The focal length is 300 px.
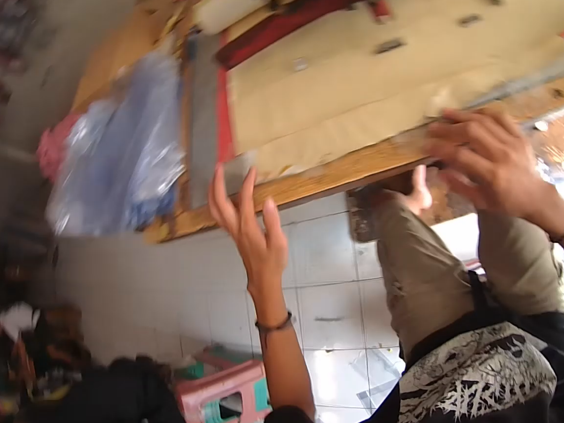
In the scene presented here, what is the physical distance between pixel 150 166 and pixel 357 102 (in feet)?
1.101

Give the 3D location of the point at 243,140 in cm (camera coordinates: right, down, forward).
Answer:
(-5.7, -10.2, 42.7)

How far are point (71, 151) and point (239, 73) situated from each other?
0.495 m

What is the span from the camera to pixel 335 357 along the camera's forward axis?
1.247 metres

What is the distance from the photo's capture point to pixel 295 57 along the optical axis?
39.1 cm

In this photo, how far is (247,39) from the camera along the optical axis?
38.2 cm

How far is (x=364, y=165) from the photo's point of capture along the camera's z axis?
0.327 meters

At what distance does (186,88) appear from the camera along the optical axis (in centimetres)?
55.0

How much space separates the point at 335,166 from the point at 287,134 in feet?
0.279

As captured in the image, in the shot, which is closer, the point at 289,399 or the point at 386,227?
the point at 289,399

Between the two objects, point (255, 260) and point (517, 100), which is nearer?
point (517, 100)

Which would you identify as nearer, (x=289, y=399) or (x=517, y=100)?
(x=517, y=100)

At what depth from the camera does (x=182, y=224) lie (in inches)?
19.08

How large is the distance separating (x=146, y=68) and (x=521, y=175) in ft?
1.980

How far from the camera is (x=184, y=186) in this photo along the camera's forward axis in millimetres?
501

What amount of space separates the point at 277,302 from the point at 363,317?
924mm

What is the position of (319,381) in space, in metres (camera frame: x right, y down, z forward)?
(0.163, 0.823, 1.267)

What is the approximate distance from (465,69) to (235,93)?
0.344 meters

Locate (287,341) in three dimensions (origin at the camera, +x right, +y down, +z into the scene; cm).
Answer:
(0.6, 19.2, 41.3)

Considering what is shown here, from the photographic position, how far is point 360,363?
3.868 feet

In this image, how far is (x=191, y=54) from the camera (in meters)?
0.555

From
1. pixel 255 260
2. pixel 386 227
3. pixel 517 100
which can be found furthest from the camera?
pixel 386 227

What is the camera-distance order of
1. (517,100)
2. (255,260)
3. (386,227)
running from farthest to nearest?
(386,227) > (255,260) > (517,100)
